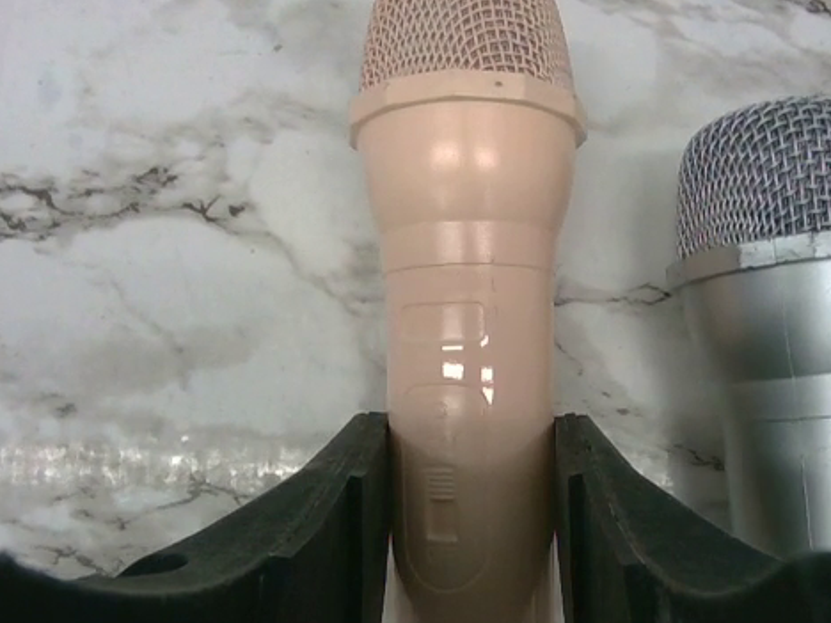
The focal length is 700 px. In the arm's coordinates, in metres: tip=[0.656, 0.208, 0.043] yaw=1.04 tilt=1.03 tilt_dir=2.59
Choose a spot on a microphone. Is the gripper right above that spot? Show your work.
Microphone: at (798, 247)
Spot straight below the gripper: (476, 433)
Offset right in the image ≈ 0.061 m
Offset up in the image ≈ 0.033 m
Image right, in the arm's axes = (cos(yaw), sin(yaw)) = (cos(1.04), sin(1.04)) = (0.506, 0.862)
Image up, in the arm's axes = (-sin(yaw), cos(yaw)) = (-0.862, 0.506)
Move = offset right × image right + offset up × image up = 0.061 × (0.506, 0.862) + 0.033 × (-0.862, 0.506) = (0.002, 0.069) m
New position = tip + move = (0.656, 0.208) + (0.002, 0.069) = (0.658, 0.277) m
Distance to move = √(0.002² + 0.069²) = 0.069 m
Lined up (within 0.02 m)? 0.069 ≥ 0.02, so no
